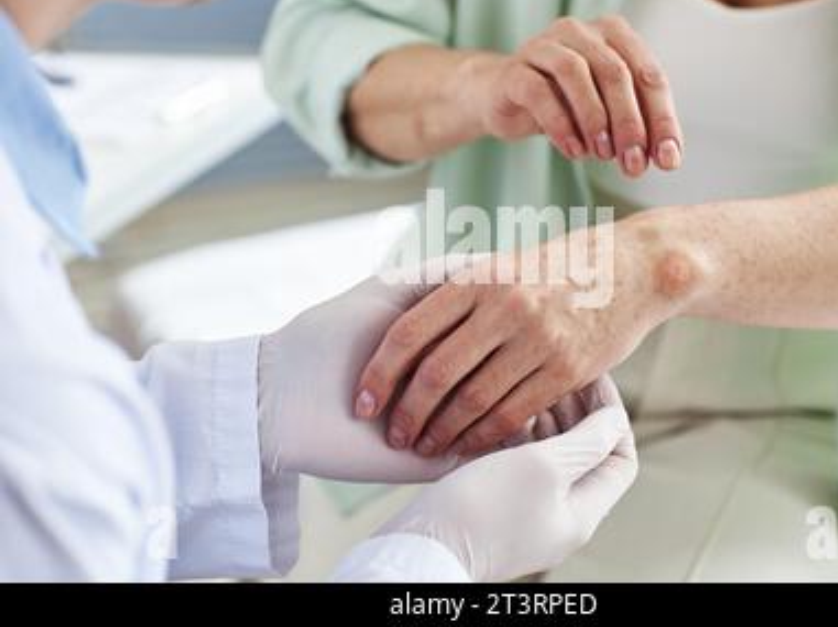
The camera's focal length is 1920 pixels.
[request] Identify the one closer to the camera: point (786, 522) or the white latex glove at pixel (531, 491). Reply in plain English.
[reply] When point (786, 522) and the white latex glove at pixel (531, 491) are compared by distance to the camera, the closer is the white latex glove at pixel (531, 491).
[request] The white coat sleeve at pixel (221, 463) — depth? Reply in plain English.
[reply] Relative to the camera, the white coat sleeve at pixel (221, 463) sits at a depth of 1052 mm.
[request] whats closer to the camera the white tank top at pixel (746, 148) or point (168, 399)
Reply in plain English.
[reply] In this photo, of the white tank top at pixel (746, 148) and point (168, 399), the one closer to the camera is point (168, 399).
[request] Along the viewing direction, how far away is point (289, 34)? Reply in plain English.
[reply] The distance from the camera to point (289, 34) is 1461 mm.
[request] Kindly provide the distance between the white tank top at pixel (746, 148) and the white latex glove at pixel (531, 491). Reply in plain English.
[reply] Straight-line distance, the white tank top at pixel (746, 148) to the white latex glove at pixel (531, 491): 375 mm.
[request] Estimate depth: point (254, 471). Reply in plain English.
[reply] The depth of point (254, 471) is 1060 mm.
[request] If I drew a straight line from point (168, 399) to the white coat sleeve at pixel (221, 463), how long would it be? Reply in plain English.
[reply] The vector from point (168, 399) to the white coat sleeve at pixel (221, 463) has a length of 46 mm.
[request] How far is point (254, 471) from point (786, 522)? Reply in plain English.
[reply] Point (254, 471) and point (786, 522) are 435 mm apart.
